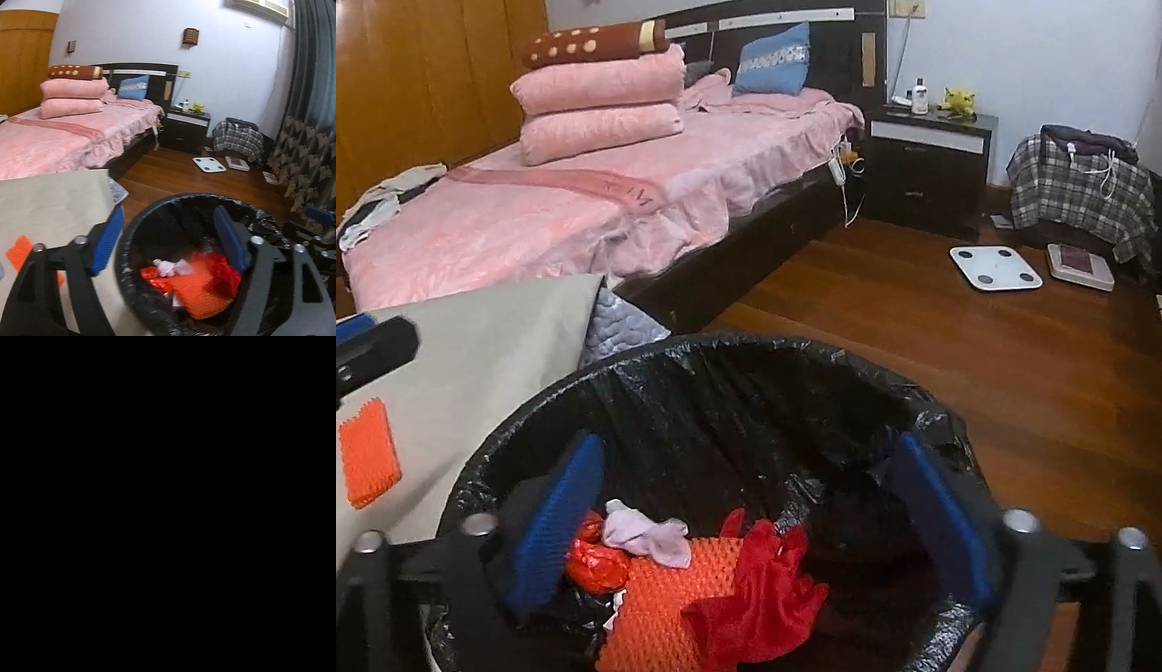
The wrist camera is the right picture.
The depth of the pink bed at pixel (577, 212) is 35 inches.
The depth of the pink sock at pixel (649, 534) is 13 inches.
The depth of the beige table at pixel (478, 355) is 16 inches.
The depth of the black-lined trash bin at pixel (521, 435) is 12 inches.
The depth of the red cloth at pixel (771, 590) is 11 inches.
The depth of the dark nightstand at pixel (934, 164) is 57 inches.
